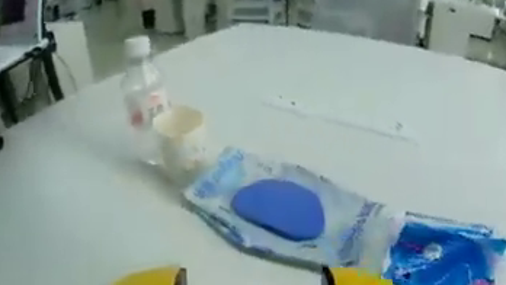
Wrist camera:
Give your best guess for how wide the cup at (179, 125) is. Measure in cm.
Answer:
5.7 centimeters
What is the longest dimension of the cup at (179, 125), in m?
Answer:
0.095 meters
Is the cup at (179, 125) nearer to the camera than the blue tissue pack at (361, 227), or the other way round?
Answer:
the blue tissue pack
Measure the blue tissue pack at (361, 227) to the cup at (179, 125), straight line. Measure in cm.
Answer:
24.4 centimeters
